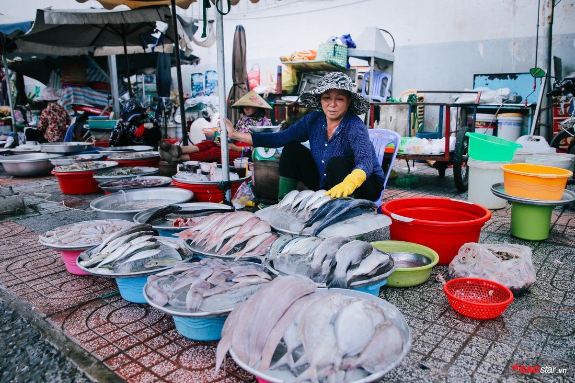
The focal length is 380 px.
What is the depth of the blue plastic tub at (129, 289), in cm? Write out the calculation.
Edge pixels: (115, 280), (147, 280)
Physical size ~ 21.5 cm
Apparent size = 147 - 115 = 32 px
Depth = focal length * physical size / apparent size = 380 * 21.5 / 32 = 255.3 cm
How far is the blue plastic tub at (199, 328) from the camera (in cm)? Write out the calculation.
Edge pixels: (172, 318), (226, 317)
Physical size ~ 30.2 cm
Apparent size = sqrt((226 - 172)**2 + (318 - 317)**2) = 54 px
Depth = focal length * physical size / apparent size = 380 * 30.2 / 54 = 212.5 cm
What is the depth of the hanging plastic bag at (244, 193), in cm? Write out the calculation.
Edge pixels: (250, 181), (235, 208)
Physical size ~ 39.7 cm
Apparent size = sqrt((250 - 235)**2 + (208 - 181)**2) = 31 px
Depth = focal length * physical size / apparent size = 380 * 39.7 / 31 = 486.6 cm
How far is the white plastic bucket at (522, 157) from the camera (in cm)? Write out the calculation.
Edge pixels: (511, 162), (532, 153)
Physical size ~ 30.7 cm
Apparent size = sqrt((532 - 511)**2 + (162 - 153)**2) = 23 px
Depth = focal length * physical size / apparent size = 380 * 30.7 / 23 = 507.2 cm
